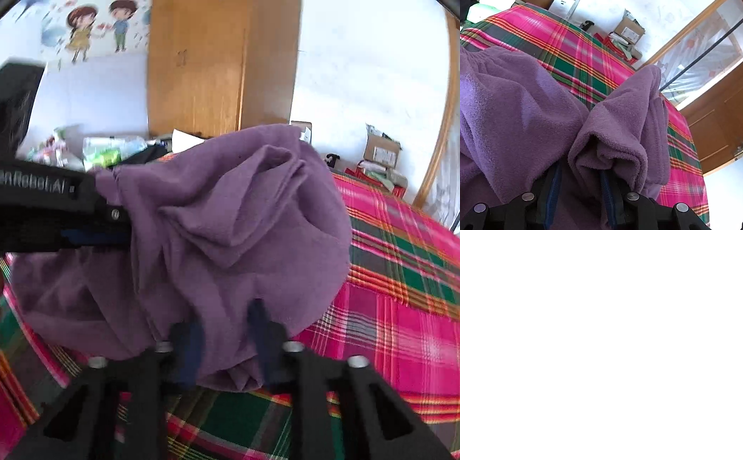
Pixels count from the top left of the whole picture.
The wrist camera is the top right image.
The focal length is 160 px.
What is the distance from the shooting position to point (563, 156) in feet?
0.362

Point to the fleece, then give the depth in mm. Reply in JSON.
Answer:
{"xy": [509, 110], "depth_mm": 98}

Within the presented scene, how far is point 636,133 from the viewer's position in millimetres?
111

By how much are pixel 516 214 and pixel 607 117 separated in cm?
8.5

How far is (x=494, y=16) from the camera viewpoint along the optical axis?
0.707 feet

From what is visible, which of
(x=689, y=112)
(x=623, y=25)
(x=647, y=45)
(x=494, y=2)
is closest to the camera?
(x=494, y=2)

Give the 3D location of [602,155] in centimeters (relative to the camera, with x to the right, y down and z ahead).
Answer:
(0.1, 2.5, 10.1)

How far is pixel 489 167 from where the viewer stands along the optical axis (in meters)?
0.081

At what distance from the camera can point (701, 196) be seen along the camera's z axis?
15.34 inches

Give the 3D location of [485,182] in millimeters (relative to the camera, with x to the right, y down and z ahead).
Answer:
(-82, 49, 89)

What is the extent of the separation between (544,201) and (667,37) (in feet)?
4.726

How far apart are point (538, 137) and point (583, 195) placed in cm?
5.9

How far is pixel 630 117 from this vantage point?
0.391 ft

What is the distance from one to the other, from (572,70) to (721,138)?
135.3 centimetres

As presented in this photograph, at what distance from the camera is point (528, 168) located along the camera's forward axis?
97mm

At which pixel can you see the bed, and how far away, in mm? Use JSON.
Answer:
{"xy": [572, 46], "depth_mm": 335}

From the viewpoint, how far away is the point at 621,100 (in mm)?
129

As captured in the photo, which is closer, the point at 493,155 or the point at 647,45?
the point at 493,155

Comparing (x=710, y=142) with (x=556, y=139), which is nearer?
(x=556, y=139)
